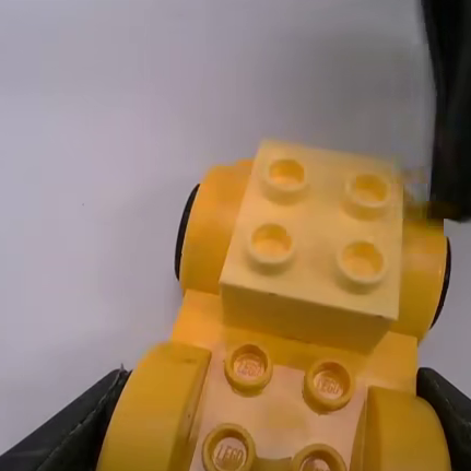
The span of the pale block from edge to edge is 29mm.
